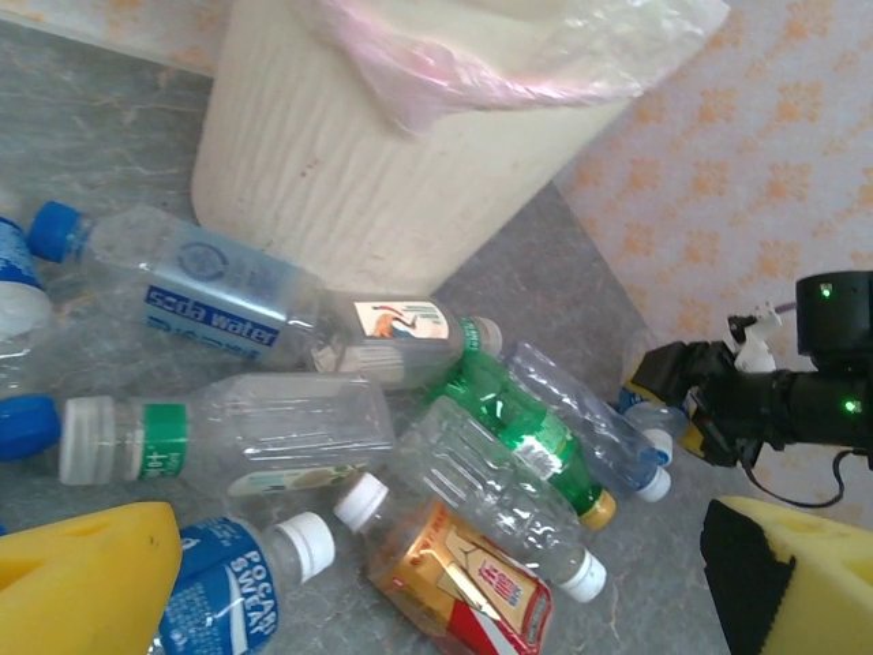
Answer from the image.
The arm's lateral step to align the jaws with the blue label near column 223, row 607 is 3.3 in to the left.
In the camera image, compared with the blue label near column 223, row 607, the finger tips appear higher.
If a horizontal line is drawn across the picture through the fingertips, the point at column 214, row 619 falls below it.
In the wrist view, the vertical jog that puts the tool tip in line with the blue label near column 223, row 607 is 4.7 in down.
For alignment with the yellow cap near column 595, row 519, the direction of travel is right.
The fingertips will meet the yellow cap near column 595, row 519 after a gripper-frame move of 4.6 in to the right, 8.8 in down and 8.8 in forward.
